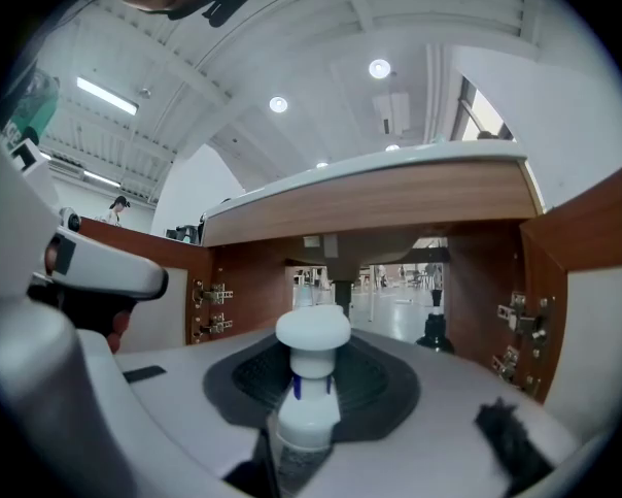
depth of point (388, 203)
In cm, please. about 14.9 cm
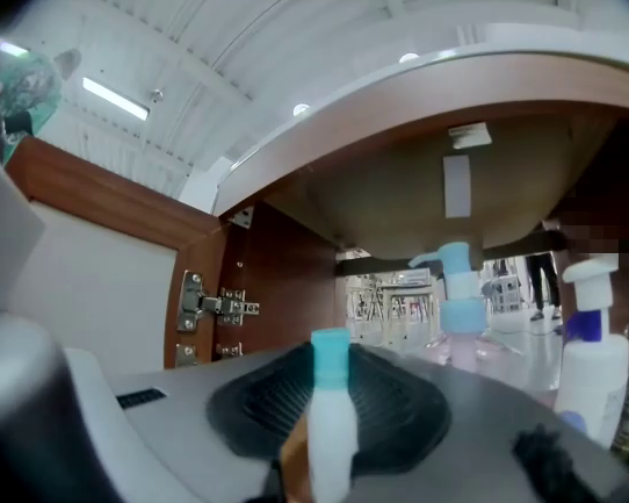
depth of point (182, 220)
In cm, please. about 16.9 cm
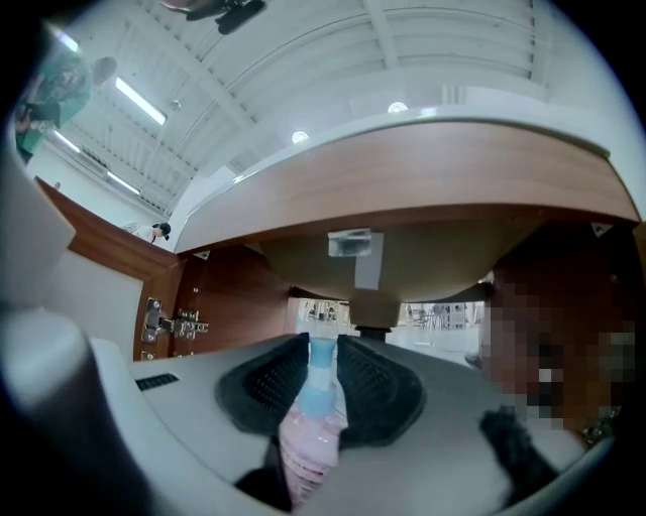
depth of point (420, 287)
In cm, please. about 14.2 cm
